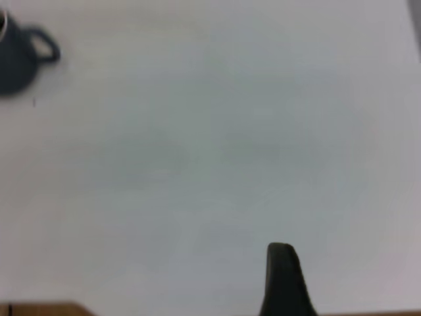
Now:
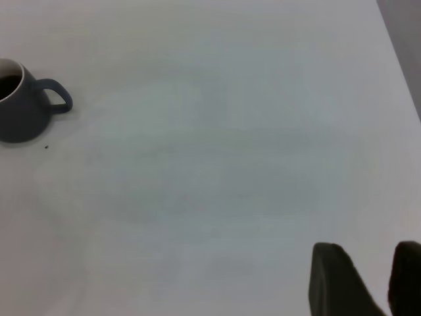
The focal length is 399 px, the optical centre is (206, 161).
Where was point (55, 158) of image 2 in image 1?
[43, 113]
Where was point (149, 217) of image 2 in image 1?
[142, 178]
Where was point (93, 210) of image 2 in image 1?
[84, 169]
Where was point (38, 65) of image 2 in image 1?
[23, 10]
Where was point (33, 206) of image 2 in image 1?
[21, 163]
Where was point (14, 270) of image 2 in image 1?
[2, 229]
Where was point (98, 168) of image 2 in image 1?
[88, 125]
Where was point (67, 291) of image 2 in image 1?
[58, 251]
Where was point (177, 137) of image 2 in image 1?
[172, 95]
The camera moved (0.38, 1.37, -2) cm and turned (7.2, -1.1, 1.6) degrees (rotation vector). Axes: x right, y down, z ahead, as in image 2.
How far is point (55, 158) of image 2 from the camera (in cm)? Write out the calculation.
In image 1: (43, 113)
Lens distortion: small
Without the rotation = (43, 113) rotated by (-7.2, 1.1, -1.6) degrees = (52, 168)
Parallax in y = 168 - 158 = 10 px
Pixels from centre = 168 - 161 = 7 px
Depth = (focal length · move down - pixels from centre · move ahead) / parallax = (399 · 1.37 - 7 · (-2)) / 10 = (546.63 - (-14)) / 10 = 560.63 / 10 = 56.1 cm
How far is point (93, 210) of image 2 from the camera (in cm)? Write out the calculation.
In image 1: (84, 169)
Lens distortion: small
Without the rotation = (84, 169) rotated by (-7.2, 1.1, -1.6) degrees = (92, 223)
Parallax in y = 223 - 210 = 13 px
Pixels from centre = 223 - 161 = 62 px
Depth = (focal length · move down - pixels from centre · move ahead) / parallax = (399 · 1.37 - 62 · (-2)) / 13 = (546.63 - (-124)) / 13 = 670.63 / 13 = 51.6 cm
